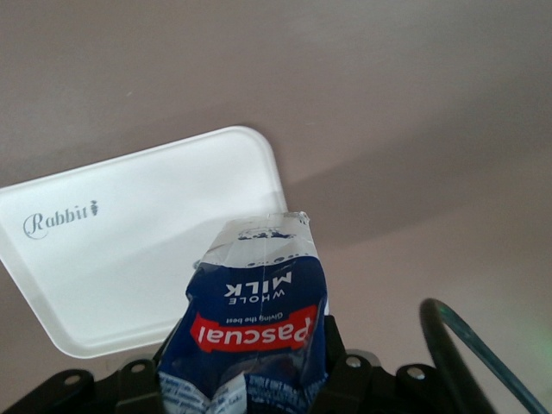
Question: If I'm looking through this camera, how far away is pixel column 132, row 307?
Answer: 38.3 cm

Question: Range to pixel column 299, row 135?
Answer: 32.9 cm

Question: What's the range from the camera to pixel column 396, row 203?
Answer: 36.0 cm

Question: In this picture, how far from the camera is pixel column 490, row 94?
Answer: 32.4 cm

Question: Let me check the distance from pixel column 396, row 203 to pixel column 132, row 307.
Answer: 31.9 cm

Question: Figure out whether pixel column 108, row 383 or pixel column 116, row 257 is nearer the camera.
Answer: pixel column 108, row 383

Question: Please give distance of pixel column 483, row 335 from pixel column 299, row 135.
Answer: 35.7 cm

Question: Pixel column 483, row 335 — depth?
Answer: 43.1 cm

